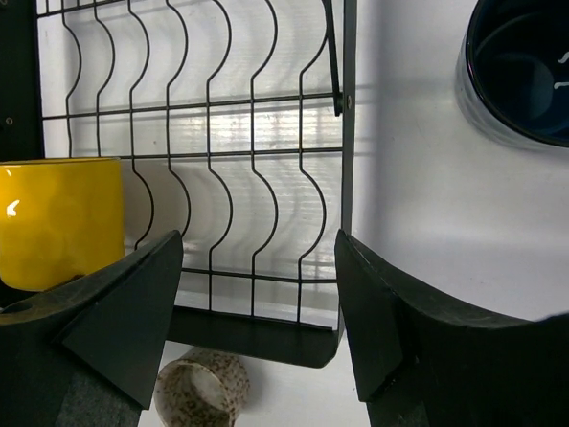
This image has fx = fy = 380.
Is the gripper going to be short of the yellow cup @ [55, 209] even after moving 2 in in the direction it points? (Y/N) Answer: Y
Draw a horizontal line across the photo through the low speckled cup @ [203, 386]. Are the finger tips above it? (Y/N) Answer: Y
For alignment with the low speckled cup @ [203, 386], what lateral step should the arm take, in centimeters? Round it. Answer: left: 5
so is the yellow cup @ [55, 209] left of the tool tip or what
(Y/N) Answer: Y
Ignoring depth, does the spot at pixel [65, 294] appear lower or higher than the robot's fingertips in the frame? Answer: lower
